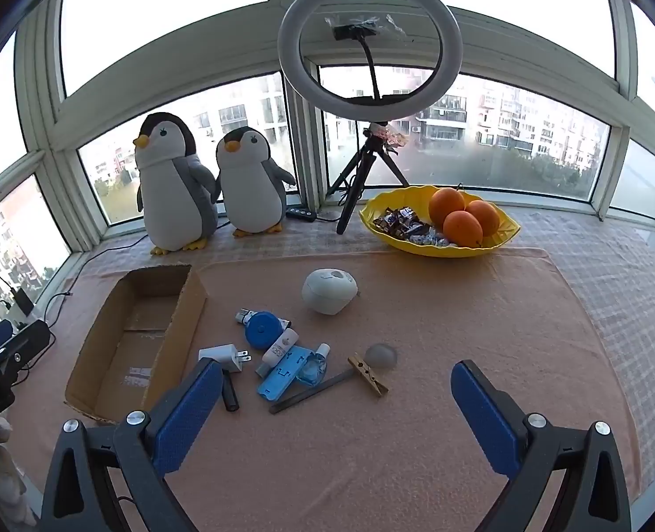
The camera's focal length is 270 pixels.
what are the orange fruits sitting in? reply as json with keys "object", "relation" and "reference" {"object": "orange fruits", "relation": "in", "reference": "yellow bowl"}
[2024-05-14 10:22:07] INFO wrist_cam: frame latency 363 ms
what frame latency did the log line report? the log reported a frame latency of 363 ms.
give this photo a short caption toy penguins and clutter by a window
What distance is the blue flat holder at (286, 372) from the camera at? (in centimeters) 29.0
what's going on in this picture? a robot gripper is held over a pinkish cloth by curved windows, with an open cardboard box, small odds and ends, two penguin toys, a ring light and a yellow bowl of fruit and sweets.
